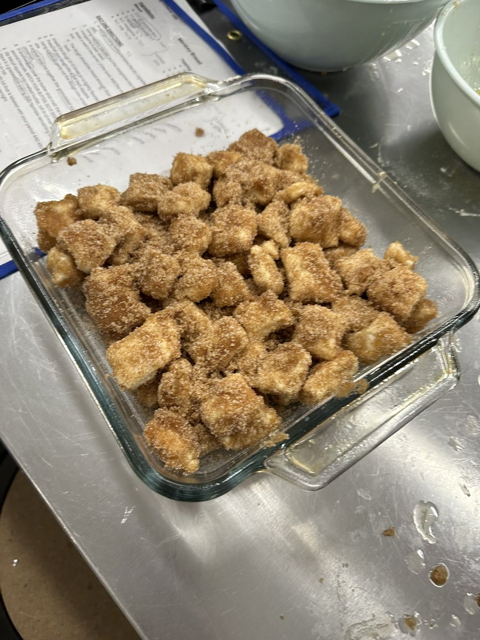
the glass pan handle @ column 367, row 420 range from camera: 35.5 cm
